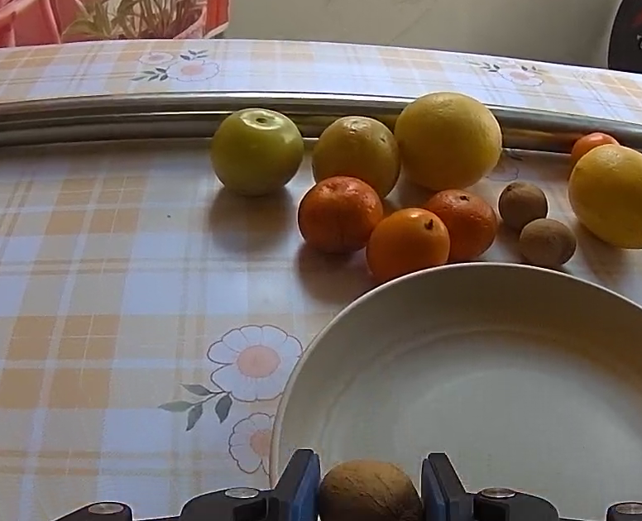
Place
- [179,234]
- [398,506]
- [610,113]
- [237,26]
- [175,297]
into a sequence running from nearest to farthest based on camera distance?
[398,506] < [175,297] < [179,234] < [610,113] < [237,26]

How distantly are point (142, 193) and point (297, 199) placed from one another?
3.29 inches

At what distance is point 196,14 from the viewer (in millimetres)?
1113

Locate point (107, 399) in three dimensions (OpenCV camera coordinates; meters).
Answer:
(-0.084, 0.052, 0.227)

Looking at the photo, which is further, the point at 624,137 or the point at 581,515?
the point at 624,137

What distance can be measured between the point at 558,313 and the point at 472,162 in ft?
0.33

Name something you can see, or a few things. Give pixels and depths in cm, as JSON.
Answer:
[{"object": "brown kiwi", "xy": [371, 511], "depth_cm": 12.6}, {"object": "long steel tube", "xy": [46, 128], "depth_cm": 33.9}, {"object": "large yellow citrus", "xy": [447, 141], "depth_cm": 31.8}, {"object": "lemon", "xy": [620, 195], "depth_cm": 30.0}, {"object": "white plate", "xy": [528, 330], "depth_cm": 26.1}, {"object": "green apple", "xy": [256, 150], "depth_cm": 30.3}]

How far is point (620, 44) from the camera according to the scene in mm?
1313

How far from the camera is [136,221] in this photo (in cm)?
30.7

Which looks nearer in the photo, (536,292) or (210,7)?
(536,292)

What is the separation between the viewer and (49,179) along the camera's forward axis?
327 mm

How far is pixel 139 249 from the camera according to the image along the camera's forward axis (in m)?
0.29

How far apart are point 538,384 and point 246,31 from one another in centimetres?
132.9

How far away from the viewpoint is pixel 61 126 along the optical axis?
0.34 meters

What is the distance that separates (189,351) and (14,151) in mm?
198

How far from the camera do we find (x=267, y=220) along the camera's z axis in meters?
0.31

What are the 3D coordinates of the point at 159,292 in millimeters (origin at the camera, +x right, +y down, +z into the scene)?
(-73, 13, 272)

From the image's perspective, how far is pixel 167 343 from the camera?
0.823ft
